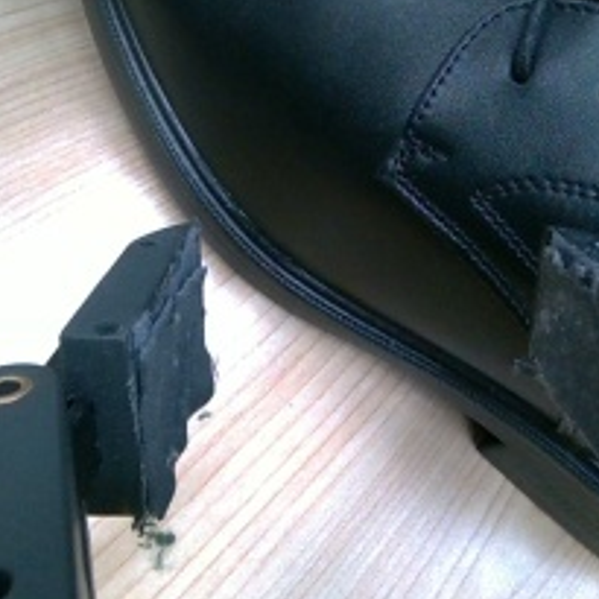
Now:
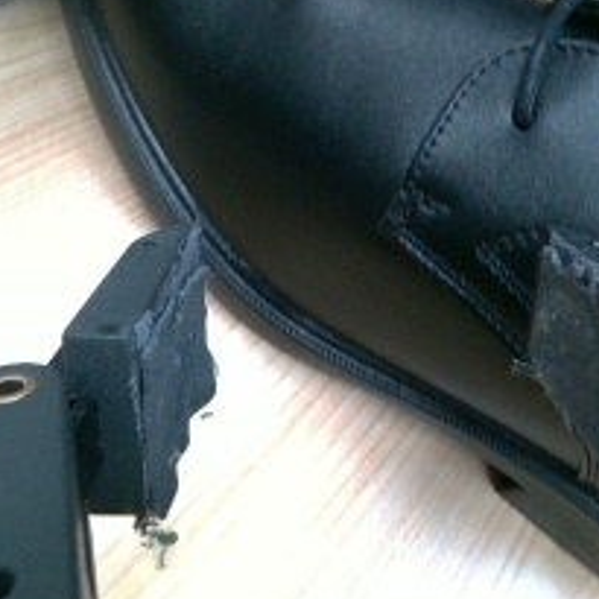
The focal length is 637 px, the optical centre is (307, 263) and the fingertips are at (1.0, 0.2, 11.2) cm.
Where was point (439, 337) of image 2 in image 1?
[431, 285]
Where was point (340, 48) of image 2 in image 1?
[346, 2]
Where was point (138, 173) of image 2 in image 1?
[142, 124]
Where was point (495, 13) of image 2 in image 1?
out of view
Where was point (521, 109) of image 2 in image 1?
[519, 62]
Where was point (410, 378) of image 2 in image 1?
[400, 330]
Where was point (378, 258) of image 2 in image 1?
[375, 208]
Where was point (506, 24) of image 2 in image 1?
out of view
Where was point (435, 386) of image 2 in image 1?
[424, 338]
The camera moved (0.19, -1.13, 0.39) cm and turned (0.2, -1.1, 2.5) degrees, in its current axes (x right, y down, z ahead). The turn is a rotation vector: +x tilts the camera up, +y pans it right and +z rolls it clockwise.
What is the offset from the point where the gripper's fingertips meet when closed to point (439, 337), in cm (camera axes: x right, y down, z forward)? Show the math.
In image 1: (431, 285)
Lens distortion: small
Corrected for the turn = (431, 285) rotated by (-0.2, 1.1, -2.5) degrees = (445, 282)
Disparity in y = 282 - 337 = -55 px
Pixels from centre = 282 - 263 = 19 px
Depth = (focal length · move down - pixels from centre · move ahead) / disparity = (637 · (-1.13) - 19 · 0.39) / (-55) = (-719.81 - 7.41) / (-55) = -727.22 / (-55) = 13.2 cm
Right of the camera = (x - centre x) · depth / focal length = (439 - 307) · 13.2 / 637 = 2.7 cm
Down from the camera = (y - centre y) · depth / focal length = (337 - 263) · 13.2 / 637 = 1.5 cm
From the fingertips = (right, down, depth) - fingertips = (2.7, 1.5, 13.2) - (1.0, 0.2, 11.2) = (1.7, 1.3, 2.0) cm
Between the fingers? no
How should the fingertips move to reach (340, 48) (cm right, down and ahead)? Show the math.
In image 1: (346, 2)
Lens distortion: small
Corrected for the turn = (346, 2) rotated by (-0.2, 1.1, -2.5) degrees = (347, 3)
Disparity in y = 3 - 48 = -45 px
Pixels from centre = 3 - 263 = -260 px
Depth = (focal length · move down - pixels from centre · move ahead) / disparity = (637 · (-1.13) - (-260) · 0.39) / (-45) = (-719.81 - (-101.4)) / (-45) = -618.41 / (-45) = 13.7 cm
Right of the camera = (x - centre x) · depth / focal length = (340 - 307) · 13.7 / 637 = 0.7 cm
Down from the camera = (y - centre y) · depth / focal length = (48 - 263) · 13.7 / 637 = -4.6 cm
From the fingertips = (right, down, depth) - fingertips = (0.7, -4.6, 13.7) - (1.0, 0.2, 11.2) = (-0.3, -4.8, 2.5) cm
Between the fingers? no
